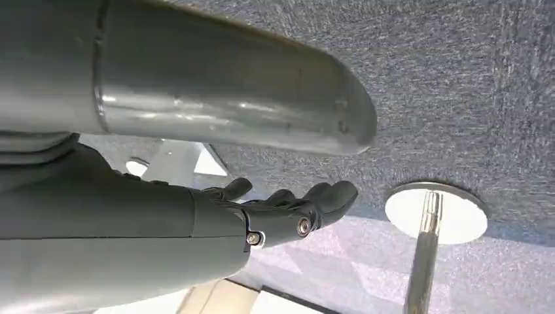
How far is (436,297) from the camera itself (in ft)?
4.637

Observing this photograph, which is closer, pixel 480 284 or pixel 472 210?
pixel 472 210

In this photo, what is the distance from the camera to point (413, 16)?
21.84 inches

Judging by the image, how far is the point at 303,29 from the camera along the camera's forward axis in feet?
2.199

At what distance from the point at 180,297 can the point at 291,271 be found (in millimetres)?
1627

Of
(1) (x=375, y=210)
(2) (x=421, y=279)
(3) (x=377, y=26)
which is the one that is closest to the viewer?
(3) (x=377, y=26)

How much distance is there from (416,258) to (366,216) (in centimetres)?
31.3

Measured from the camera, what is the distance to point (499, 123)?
2.110 feet

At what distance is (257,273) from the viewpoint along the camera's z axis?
245.2 centimetres

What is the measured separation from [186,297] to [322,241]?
7.852ft

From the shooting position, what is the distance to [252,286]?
114.41 inches

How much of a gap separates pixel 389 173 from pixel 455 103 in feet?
1.029

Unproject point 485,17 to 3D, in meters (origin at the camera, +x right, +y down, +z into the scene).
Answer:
(0.378, -0.257, 0.510)

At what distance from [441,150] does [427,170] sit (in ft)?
0.299

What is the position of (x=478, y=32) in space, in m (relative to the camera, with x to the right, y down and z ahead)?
(0.380, -0.240, 0.530)

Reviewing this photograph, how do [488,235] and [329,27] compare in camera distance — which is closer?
[329,27]

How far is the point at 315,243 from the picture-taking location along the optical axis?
152.3 centimetres

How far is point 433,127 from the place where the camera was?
2.362ft

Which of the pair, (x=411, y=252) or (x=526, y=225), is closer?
(x=526, y=225)

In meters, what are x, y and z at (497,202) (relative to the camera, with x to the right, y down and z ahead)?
(0.634, 0.126, 0.811)

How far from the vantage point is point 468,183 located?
2.639ft

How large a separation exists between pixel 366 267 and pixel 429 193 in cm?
80.5

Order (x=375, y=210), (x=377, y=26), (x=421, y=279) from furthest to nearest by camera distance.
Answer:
(x=375, y=210), (x=421, y=279), (x=377, y=26)
